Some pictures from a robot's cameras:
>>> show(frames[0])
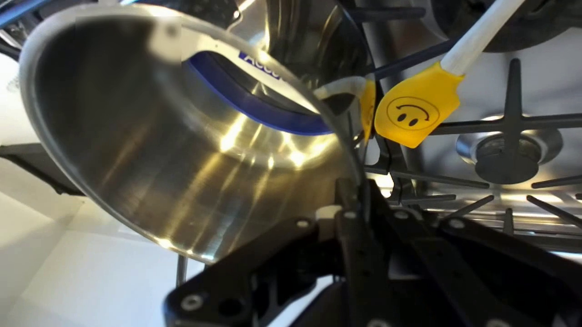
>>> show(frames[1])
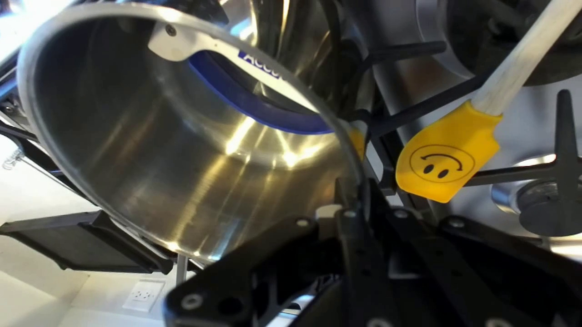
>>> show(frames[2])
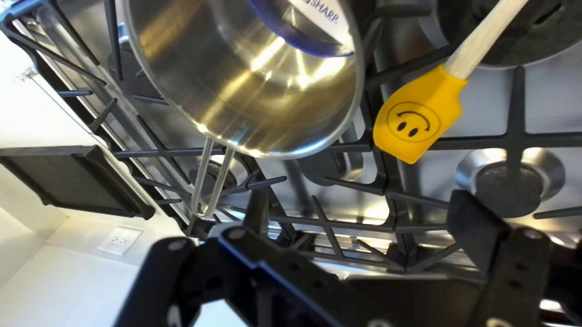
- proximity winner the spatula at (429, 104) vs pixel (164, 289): Pixel (164, 289)
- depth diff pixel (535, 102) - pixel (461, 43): 2.6 inches
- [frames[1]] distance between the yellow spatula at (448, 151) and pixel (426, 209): 5.1 inches
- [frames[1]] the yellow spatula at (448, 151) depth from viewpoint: 9.9 inches
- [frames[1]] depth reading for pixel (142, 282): 36.0 inches
